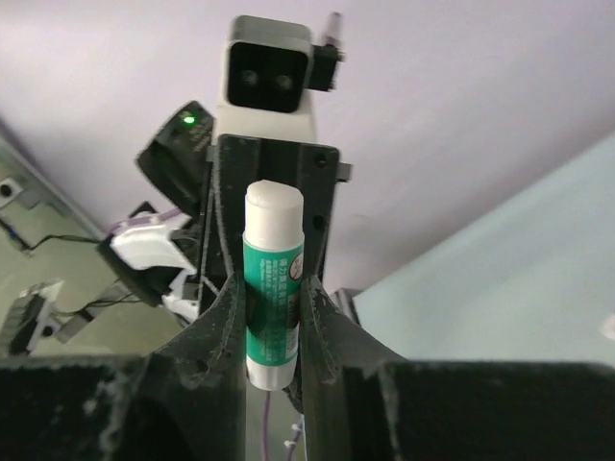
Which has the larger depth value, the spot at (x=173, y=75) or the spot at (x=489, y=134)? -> The spot at (x=489, y=134)
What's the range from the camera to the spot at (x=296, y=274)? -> 13.0 cm
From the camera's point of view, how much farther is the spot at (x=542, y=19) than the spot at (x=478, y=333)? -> 10.6 cm
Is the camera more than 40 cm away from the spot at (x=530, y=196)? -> Yes
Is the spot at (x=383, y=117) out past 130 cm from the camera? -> No
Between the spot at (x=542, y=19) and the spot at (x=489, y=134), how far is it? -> 19.3 cm
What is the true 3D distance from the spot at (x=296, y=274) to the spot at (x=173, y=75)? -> 63.7 cm
